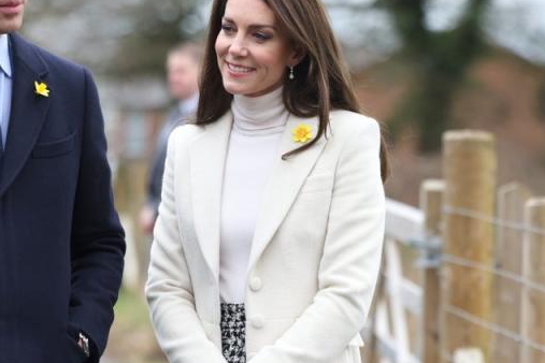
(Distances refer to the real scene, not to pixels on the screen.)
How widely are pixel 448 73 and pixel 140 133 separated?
105ft

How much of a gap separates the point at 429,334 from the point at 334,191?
2485mm

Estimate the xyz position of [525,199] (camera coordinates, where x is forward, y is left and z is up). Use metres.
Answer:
(5.61, -0.97, -0.07)

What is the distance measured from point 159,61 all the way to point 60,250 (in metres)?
35.9

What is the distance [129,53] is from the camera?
37.9 meters

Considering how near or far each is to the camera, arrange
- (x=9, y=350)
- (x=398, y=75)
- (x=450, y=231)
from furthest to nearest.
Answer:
(x=398, y=75) > (x=450, y=231) > (x=9, y=350)

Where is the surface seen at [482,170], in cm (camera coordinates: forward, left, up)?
(573, -82, 4)

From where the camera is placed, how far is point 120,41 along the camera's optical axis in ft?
117

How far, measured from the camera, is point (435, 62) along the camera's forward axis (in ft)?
111

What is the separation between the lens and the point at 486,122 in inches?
1472

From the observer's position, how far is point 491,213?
18.9ft

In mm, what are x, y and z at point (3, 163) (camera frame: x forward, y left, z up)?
(3742, 701, 47)

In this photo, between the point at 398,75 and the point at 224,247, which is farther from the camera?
the point at 398,75

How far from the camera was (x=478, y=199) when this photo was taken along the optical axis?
575 cm

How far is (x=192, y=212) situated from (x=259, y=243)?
0.75 feet

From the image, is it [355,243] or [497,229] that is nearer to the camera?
[355,243]

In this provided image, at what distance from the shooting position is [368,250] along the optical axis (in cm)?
375

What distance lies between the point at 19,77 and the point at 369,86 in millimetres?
1657

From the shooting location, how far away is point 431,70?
111 ft

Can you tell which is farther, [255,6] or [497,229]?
[497,229]

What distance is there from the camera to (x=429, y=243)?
6.05m

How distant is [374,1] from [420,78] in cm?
263

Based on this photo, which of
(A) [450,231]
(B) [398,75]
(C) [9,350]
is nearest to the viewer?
(C) [9,350]
